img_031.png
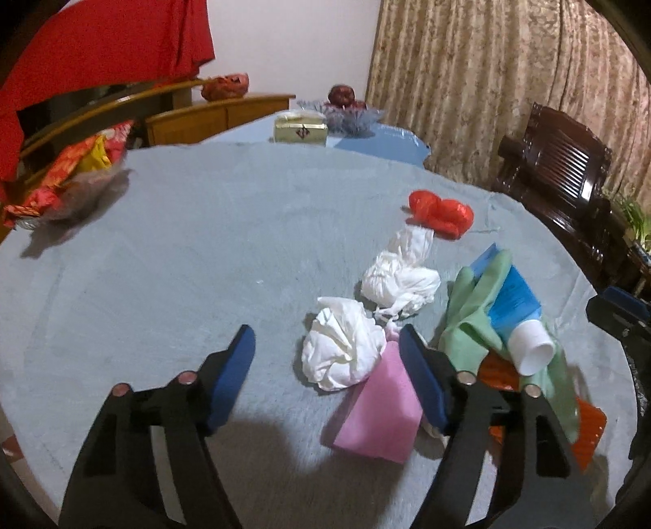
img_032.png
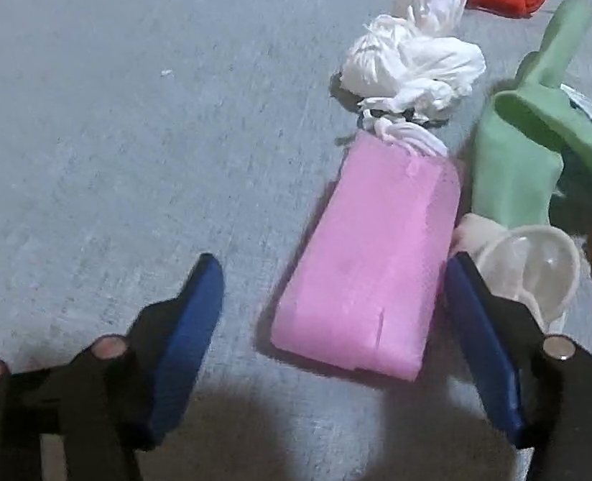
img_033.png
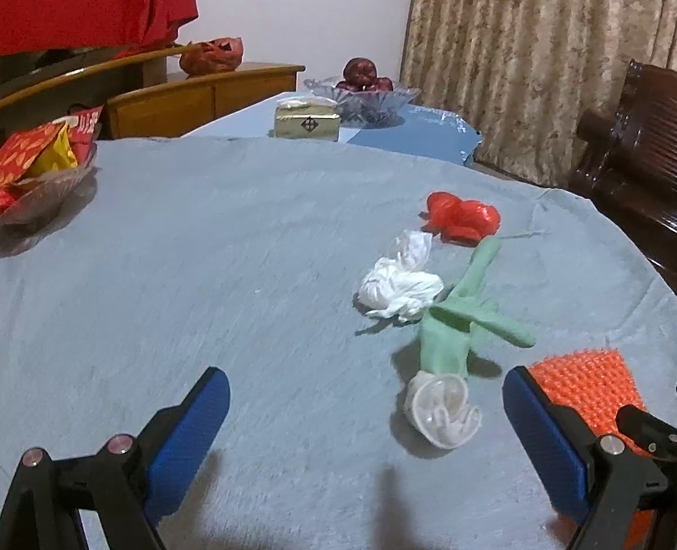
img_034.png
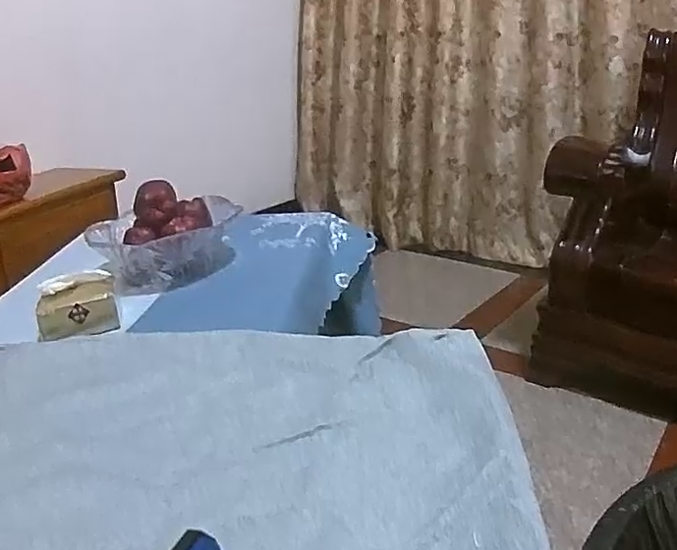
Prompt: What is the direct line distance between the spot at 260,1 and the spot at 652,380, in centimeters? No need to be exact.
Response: 217

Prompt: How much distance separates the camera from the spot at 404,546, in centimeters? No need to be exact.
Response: 39

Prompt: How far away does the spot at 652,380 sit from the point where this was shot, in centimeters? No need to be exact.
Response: 128

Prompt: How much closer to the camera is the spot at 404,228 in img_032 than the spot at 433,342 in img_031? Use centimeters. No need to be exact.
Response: 5

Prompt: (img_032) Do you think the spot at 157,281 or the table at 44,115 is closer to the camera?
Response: spot at 157,281

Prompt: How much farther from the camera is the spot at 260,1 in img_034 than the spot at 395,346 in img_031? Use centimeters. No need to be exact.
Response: 232

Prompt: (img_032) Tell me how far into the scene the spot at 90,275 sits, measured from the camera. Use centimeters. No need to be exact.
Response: 14

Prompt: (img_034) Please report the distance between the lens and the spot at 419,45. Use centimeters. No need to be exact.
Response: 234

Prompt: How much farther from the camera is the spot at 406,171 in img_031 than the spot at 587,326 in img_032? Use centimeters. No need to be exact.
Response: 30

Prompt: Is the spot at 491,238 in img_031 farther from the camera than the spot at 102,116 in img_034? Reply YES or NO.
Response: NO

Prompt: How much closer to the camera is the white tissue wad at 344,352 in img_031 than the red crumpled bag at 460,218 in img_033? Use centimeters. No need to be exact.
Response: 21

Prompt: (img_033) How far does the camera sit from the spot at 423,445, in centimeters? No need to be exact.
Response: 19

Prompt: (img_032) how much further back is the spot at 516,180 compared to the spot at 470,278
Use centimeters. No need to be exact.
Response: 2

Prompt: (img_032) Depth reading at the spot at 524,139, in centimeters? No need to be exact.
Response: 12

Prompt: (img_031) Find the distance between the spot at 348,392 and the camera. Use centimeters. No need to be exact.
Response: 14

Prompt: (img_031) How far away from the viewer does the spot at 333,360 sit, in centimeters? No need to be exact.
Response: 13

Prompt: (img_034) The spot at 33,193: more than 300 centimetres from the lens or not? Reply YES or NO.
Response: NO

